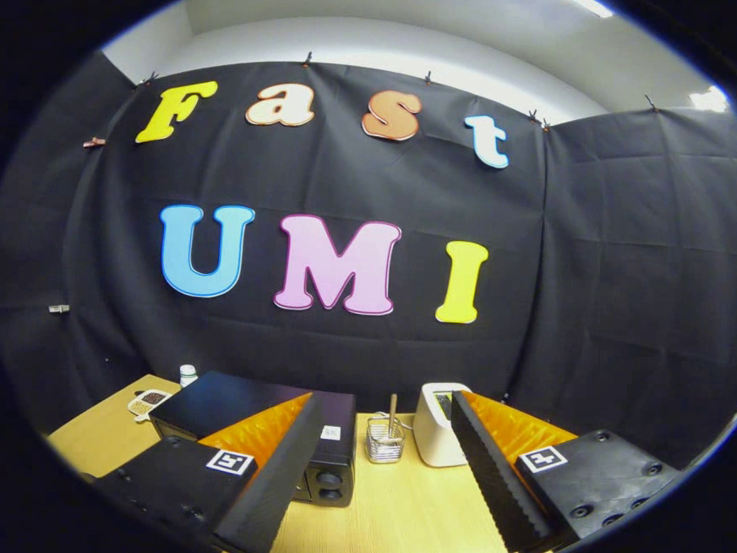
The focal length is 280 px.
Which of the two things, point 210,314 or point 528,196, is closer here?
point 210,314

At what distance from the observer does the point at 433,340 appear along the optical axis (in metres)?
0.885

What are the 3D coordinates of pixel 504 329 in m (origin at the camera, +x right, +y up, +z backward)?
(0.510, -0.230, -0.941)

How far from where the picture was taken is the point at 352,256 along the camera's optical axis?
82.8cm

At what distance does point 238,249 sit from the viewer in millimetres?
766

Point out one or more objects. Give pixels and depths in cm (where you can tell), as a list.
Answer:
- small wire basket (384, 440)
- white appliance (437, 425): 44.6 cm
- black cloth wall (603, 303): 67.7 cm
- wooden table (392, 514)
- oven (248, 408): 39.5 cm
- small dish (148, 402)

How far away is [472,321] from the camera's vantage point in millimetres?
913

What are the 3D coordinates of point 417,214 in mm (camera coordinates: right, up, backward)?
(154, 231, -864)

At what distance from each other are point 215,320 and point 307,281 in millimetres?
327

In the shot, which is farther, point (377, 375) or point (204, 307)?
point (377, 375)

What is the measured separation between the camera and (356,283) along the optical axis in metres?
0.833

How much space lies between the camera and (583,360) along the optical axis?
705 millimetres

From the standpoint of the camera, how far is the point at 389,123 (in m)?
0.843

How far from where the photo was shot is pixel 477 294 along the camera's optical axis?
912 millimetres

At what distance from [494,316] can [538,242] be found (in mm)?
400

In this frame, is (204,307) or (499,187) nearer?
(204,307)

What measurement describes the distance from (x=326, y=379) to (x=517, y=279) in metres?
0.799

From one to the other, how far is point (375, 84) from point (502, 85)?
700mm
